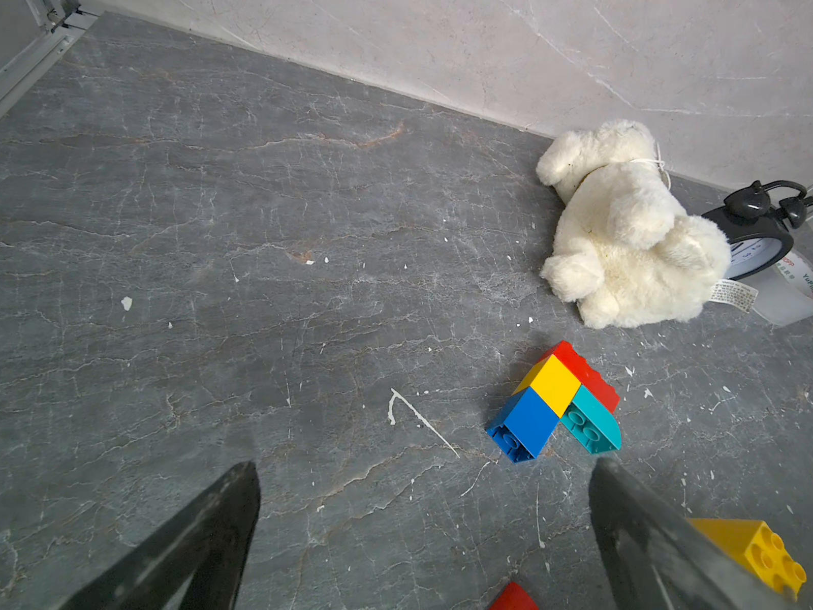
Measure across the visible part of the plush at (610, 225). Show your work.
Real span ≈ 22.7 cm
Endpoints: (551, 144), (681, 321)
Span in pixels = sqrt((681 - 551)^2 + (321 - 144)^2) = 220 px
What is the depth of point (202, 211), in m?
0.30
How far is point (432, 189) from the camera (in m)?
0.39
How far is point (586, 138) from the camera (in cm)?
38.9
